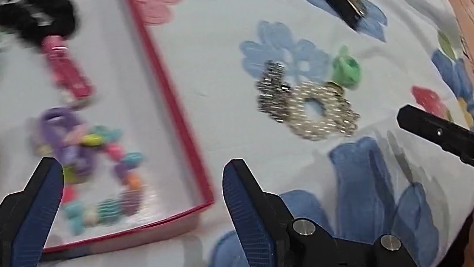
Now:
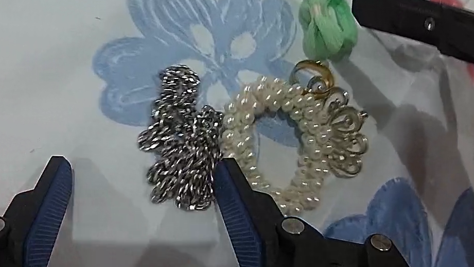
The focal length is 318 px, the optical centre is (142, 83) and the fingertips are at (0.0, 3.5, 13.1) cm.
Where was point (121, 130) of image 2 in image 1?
[249, 77]
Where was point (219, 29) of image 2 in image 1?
[295, 54]
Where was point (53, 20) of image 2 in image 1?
[222, 21]
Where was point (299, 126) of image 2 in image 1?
[324, 105]
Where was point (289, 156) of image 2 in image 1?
[318, 115]
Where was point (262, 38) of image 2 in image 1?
[313, 66]
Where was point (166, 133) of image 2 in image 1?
[268, 86]
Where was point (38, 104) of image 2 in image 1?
[213, 53]
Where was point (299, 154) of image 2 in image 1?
[322, 116]
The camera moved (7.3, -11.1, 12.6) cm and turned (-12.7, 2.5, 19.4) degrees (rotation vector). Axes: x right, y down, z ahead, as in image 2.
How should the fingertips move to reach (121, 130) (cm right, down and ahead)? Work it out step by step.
In image 1: (249, 77)
Lens distortion: small
Without the rotation = (249, 77) rotated by (12.7, -2.5, -19.4) degrees = (218, -28)
Shift in y = -28 − 130 = -158 px
Pixels from centre = -28 − 83 = -111 px
Depth = (focal length × move down − pixels from centre × move ahead) ÷ shift = (318 × (-11.1) − (-111) × 12.6) ÷ (-158) = (-3529.8 − (-1398.6)) ÷ (-158) = -2131.2 ÷ (-158) = 13.5 cm
Right of the camera = (x − centre x) × depth ÷ focal length = (121 − 142) × 13.5 ÷ 318 = -0.9 cm
Down from the camera = (y − centre y) × depth ÷ focal length = (130 − 83) × 13.5 ÷ 318 = 2.0 cm
From the fingertips = (right, down, depth) − fingertips = (-0.9, 2.0, 13.5) − (0.0, 3.5, 13.1) = (-0.9, -1.5, 0.4) cm
Between the fingers? maybe
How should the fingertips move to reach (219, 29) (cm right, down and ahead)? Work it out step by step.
In image 1: (295, 54)
Lens distortion: too large to triangulate
Estimated depth ≈ 15.5 cm
Right of the camera ≈ 3.9 cm
Down from the camera ≈ -2.7 cm
From the fingertips = (right, down, depth) − fingertips = (3.9, -2.7, 15.5) − (0.0, 3.5, 13.1) = (3.9, -6.2, 2.4) cm
Between the fingers? no
